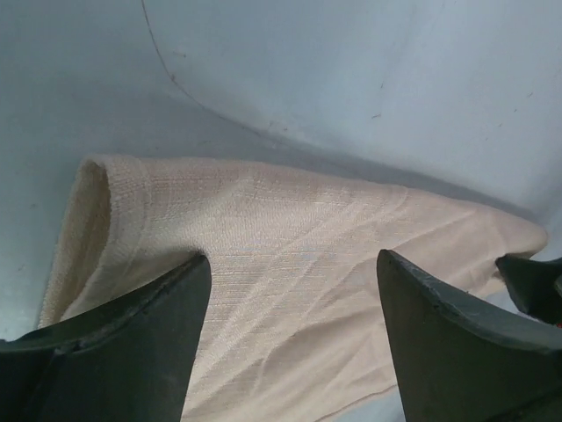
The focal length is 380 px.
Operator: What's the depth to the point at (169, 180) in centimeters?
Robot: 11.1
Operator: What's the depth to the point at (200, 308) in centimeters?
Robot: 14.8
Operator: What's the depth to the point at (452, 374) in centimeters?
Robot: 7.9
